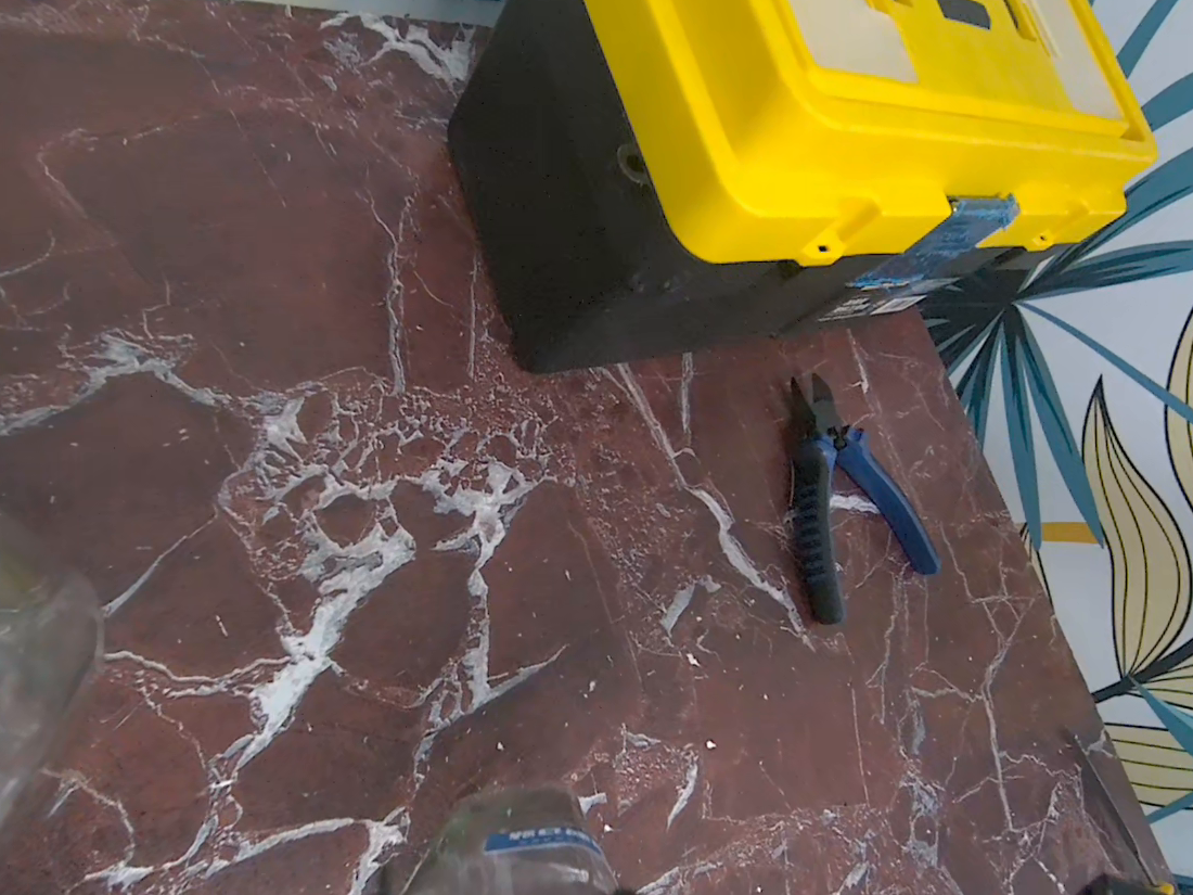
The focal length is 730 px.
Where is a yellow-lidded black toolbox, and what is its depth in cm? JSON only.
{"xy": [811, 87], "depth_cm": 23.8}
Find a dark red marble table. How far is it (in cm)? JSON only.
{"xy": [193, 315], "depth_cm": 30.8}
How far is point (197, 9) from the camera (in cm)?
35.1
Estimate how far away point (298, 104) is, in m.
0.362
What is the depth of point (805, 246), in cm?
28.7
